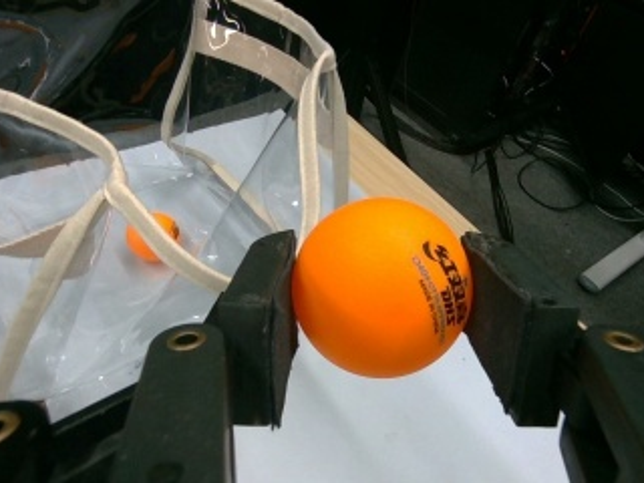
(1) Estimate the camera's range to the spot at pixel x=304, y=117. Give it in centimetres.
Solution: 21.8cm
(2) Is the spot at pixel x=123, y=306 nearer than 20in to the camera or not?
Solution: yes
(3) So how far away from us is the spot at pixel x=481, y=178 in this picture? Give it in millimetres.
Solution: 1569mm
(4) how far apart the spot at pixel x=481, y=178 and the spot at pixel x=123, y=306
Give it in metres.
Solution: 1.455m
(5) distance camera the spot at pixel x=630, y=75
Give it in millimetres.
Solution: 1297mm
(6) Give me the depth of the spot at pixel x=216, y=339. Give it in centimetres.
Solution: 6.9cm
